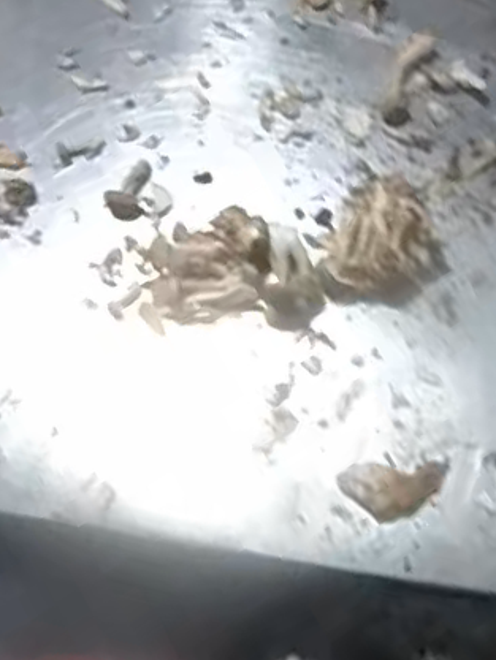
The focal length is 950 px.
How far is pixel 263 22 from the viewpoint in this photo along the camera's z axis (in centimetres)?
76.1

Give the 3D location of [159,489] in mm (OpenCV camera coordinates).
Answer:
(-58, 105, 648)

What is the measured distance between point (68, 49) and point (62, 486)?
1.143 feet

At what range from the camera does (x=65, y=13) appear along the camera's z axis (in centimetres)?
77.6

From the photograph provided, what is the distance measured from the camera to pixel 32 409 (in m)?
0.67

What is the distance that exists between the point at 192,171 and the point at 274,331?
0.14 meters

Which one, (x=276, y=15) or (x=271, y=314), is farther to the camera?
(x=276, y=15)

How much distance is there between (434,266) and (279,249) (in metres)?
0.12

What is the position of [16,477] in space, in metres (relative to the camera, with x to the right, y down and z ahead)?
(-0.155, 0.097, 0.658)

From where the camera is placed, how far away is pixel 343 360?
0.66m

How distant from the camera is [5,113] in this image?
746mm

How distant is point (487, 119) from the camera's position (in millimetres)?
708

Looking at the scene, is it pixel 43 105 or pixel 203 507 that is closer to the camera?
pixel 203 507

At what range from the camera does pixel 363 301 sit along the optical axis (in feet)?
2.21

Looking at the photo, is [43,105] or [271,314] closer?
[271,314]

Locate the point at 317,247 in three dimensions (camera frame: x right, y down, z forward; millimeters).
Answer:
(51, -60, 687)

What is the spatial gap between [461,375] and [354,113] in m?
0.22

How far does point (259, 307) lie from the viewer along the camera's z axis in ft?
2.21

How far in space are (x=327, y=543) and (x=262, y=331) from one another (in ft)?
0.49

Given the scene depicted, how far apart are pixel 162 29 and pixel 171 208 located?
0.17 metres

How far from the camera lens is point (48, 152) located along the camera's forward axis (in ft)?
2.40
